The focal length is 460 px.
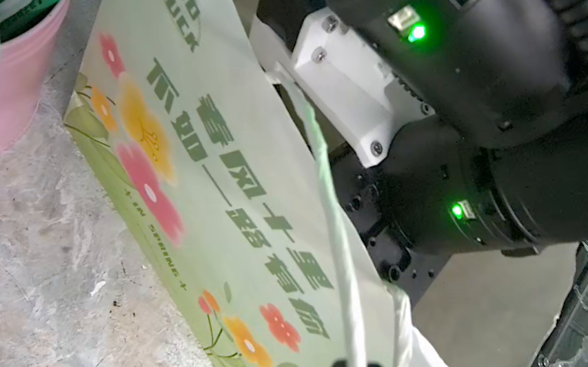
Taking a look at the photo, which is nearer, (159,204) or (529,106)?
(529,106)

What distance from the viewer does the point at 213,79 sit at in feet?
0.581

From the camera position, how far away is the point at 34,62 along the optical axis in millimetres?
237

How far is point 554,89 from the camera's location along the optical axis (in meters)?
0.102

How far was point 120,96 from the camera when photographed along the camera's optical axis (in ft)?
0.843

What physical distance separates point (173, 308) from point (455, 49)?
32.6 centimetres

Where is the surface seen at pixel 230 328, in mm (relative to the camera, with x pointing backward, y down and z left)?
(-300, 79, 36)

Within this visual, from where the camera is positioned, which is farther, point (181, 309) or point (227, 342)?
point (181, 309)

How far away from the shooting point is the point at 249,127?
0.173m

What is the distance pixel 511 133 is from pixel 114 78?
0.209 metres

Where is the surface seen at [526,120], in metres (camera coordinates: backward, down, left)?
(-0.108, -0.015, -0.058)

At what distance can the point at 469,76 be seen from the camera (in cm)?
10.3

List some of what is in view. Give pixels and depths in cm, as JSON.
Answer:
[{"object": "bag", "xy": [185, 121], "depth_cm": 20.9}]

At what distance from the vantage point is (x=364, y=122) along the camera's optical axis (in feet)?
0.640

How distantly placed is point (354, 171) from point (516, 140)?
9.1cm

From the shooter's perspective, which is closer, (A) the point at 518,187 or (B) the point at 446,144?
(A) the point at 518,187

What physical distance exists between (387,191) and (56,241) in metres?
0.253

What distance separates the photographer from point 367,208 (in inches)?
7.82
